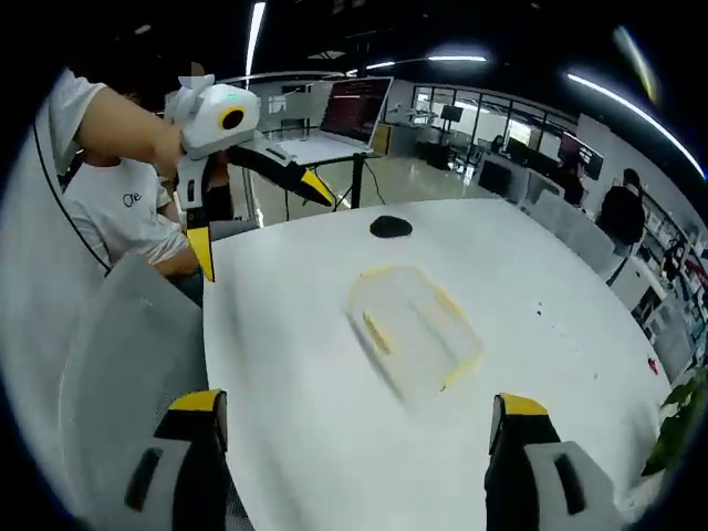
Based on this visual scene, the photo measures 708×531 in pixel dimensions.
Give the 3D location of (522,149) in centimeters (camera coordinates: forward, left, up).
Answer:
(293.7, -308.1, 246.3)

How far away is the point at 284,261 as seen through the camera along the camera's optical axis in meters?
0.44

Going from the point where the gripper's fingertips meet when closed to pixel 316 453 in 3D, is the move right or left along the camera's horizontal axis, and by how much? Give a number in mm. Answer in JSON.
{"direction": "left", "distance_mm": 54}

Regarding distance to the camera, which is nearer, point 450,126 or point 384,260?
point 384,260

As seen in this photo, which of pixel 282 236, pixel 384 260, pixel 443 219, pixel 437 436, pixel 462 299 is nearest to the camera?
pixel 437 436

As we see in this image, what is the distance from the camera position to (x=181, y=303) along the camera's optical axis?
298 millimetres

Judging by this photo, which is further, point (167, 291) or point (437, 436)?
point (167, 291)

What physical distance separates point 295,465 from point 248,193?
1.77 meters

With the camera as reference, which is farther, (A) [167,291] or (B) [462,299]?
(B) [462,299]

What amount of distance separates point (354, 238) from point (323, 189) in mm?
258

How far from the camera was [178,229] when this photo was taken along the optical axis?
1.969 feet

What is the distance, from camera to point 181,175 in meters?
0.16

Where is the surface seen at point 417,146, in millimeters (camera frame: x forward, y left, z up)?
(4235, -1324, 2922)

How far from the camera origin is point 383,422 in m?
0.24

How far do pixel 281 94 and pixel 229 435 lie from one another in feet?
18.83

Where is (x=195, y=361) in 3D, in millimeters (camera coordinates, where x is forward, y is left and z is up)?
(271, 236, -115)

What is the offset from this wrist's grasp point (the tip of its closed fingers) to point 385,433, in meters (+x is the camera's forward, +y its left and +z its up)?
(0.100, -0.023, -0.118)

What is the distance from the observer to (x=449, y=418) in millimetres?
240

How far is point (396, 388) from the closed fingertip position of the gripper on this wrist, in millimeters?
169

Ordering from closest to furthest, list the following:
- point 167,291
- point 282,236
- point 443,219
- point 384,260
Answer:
point 167,291 → point 384,260 → point 282,236 → point 443,219

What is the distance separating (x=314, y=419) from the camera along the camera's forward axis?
0.23 metres

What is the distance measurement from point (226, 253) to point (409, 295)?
1.267 ft

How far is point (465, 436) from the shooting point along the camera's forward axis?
22.0cm

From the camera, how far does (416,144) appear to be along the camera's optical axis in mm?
4201

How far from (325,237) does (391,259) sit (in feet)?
0.51

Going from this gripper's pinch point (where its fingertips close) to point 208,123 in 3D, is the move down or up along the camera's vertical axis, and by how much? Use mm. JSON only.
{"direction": "up", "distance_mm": 200}

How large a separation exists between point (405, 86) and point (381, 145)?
1861mm
